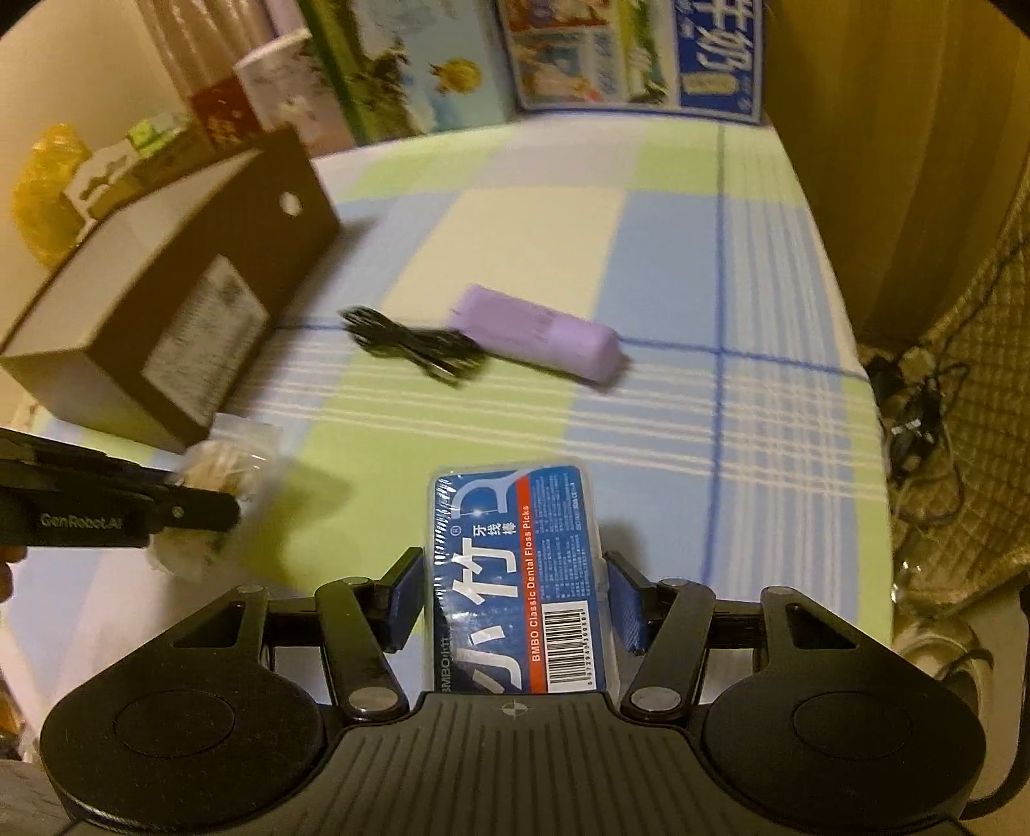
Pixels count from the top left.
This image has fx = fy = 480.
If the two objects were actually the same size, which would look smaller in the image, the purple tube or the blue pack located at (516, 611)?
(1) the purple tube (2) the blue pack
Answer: 1
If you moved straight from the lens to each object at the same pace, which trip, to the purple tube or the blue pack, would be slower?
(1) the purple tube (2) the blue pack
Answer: 1
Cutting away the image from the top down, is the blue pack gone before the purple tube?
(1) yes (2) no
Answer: 2
